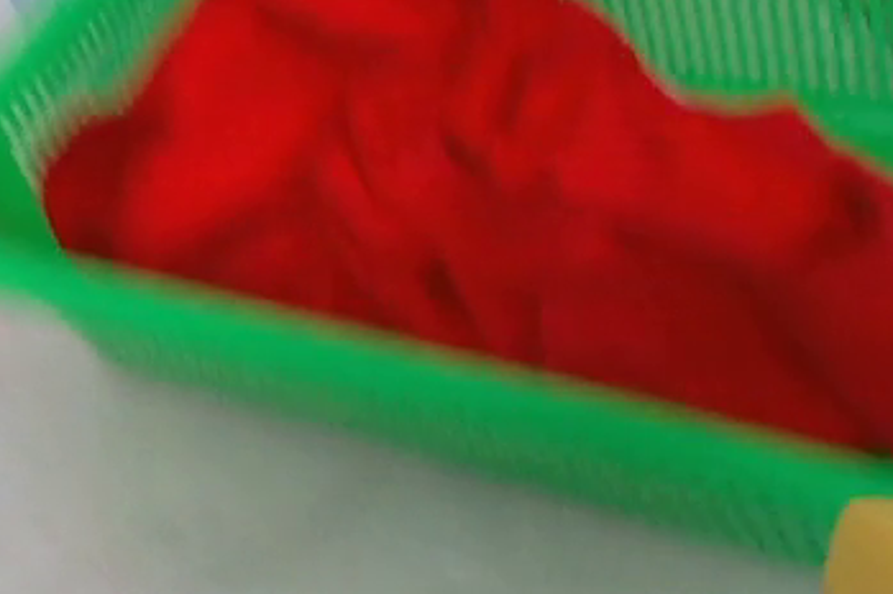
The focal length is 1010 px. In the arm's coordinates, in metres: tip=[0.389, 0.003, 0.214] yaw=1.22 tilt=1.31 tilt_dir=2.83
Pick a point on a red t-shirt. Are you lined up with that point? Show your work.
Red t-shirt: pixel (523, 180)
Spot straight below the gripper: below the image
Gap right in the image ~ 0.043 m
Gap up in the image ~ 0.172 m
Image right, in the arm's axes = (cos(yaw), sin(yaw)) = (cos(1.22), sin(1.22)) = (0.344, 0.939)
Image up, in the arm's axes = (-sin(yaw), cos(yaw)) = (-0.939, 0.344)
Move = gap right * image right + gap up * image up = 0.043 * (0.344, 0.939) + 0.172 * (-0.939, 0.344) = (-0.147, 0.100) m
Target = tip + move = (0.389, 0.003) + (-0.147, 0.100) = (0.242, 0.103) m
Length of the move = sqrt((-0.147)**2 + 0.100**2) = 0.178 m
Lined up (within 0.02 m)? 0.178 >= 0.02, so no
